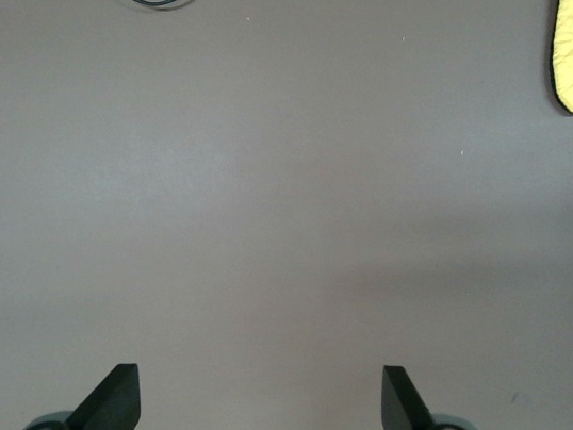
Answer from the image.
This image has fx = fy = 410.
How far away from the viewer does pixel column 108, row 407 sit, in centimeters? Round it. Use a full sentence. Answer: The depth of pixel column 108, row 407 is 12 cm.
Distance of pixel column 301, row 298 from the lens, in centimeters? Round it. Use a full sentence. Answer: The camera sees pixel column 301, row 298 at a depth of 61 cm.
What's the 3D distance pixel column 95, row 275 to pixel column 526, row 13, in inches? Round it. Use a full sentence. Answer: The estimated distance from pixel column 526, row 13 to pixel column 95, row 275 is 28 in.
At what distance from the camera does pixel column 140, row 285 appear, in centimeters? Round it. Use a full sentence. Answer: From where the picture was taken, pixel column 140, row 285 is about 61 cm away.
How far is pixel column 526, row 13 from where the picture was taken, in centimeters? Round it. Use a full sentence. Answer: The z-distance from the camera to pixel column 526, row 13 is 58 cm.
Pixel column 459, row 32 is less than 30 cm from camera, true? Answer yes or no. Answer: No.
